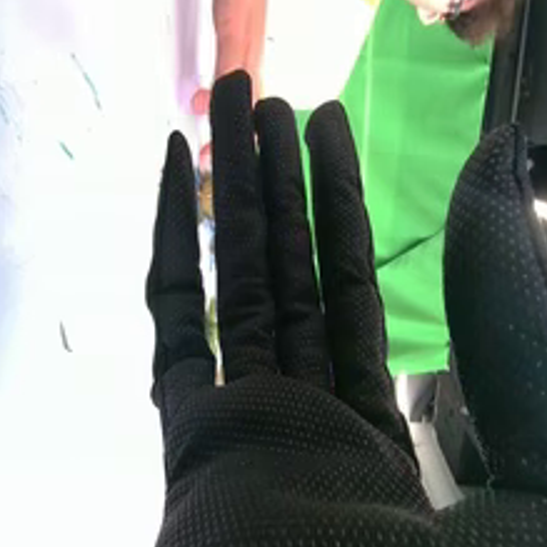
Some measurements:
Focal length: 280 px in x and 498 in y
which one closer to camera, the spot at pixel column 271, row 440 or the spot at pixel column 26, row 370?
Answer:
the spot at pixel column 271, row 440
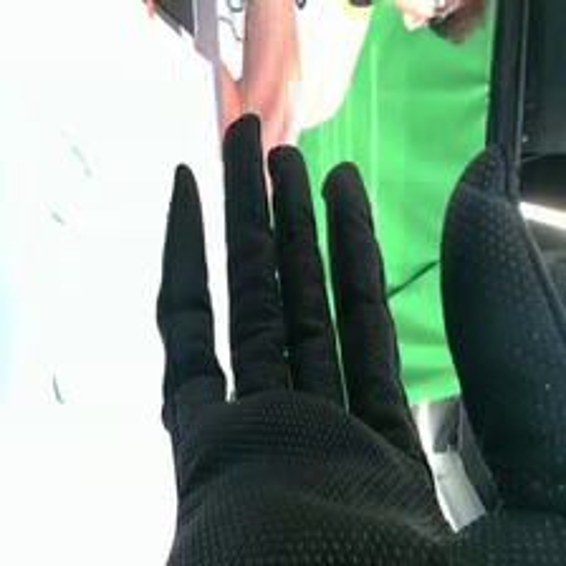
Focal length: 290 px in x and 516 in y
which one closer to camera, the spot at pixel column 26, row 87 or the spot at pixel column 89, row 516?
Answer:
the spot at pixel column 26, row 87
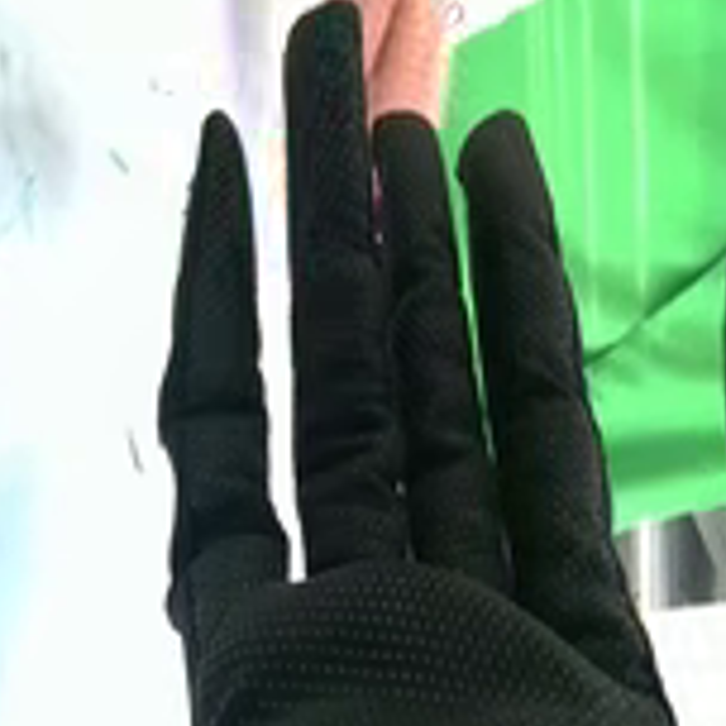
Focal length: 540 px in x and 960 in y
which one closer to camera, the spot at pixel column 45, row 413 or the spot at pixel column 460, row 690?
Answer:
the spot at pixel column 460, row 690
